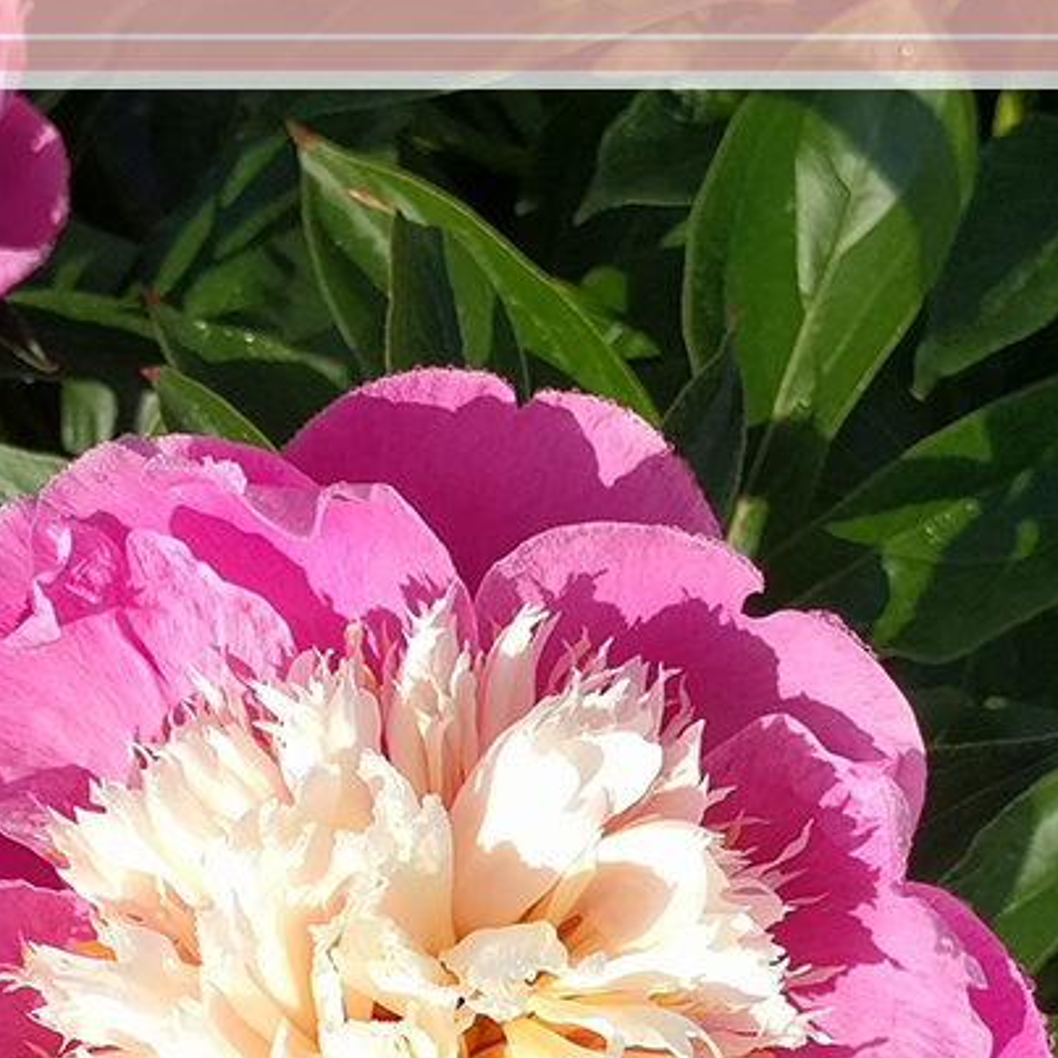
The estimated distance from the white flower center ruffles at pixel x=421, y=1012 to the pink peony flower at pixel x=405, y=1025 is 0.002 m.
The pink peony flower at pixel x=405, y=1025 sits 0.379 m from the camera.
